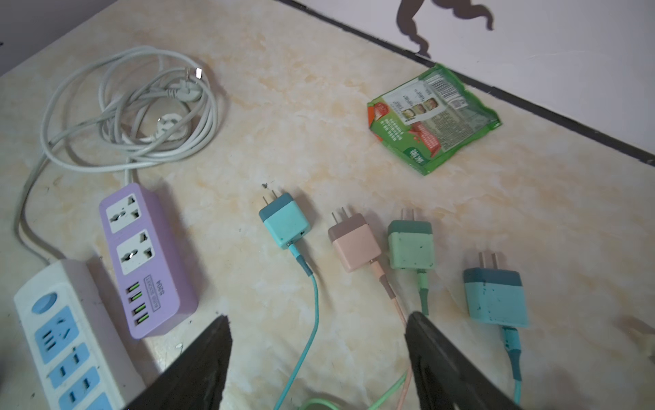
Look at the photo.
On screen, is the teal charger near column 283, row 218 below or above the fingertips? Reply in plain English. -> The teal charger near column 283, row 218 appears above the fingertips in the image.
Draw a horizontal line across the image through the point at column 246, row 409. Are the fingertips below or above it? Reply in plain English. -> In the image, the fingertips are above the point at column 246, row 409.
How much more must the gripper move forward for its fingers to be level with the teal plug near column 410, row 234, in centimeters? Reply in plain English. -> The approach depth from the fingertips to the teal plug near column 410, row 234 is about 12.8 cm.
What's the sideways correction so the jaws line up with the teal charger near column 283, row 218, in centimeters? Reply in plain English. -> Measured sideways from the fingers, the position of the teal charger near column 283, row 218 is 3.5 cm to the left.
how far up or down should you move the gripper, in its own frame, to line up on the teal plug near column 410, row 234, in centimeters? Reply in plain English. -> The up/down offset of the teal plug near column 410, row 234 from the tool axis, in the end effector's frame, is 5.0 cm down.
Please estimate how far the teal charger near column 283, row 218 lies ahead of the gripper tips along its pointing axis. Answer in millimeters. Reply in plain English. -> Looking down the gripper's axis, the fingertips are behind the teal charger near column 283, row 218 by 150 mm.
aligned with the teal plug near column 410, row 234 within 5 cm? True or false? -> false
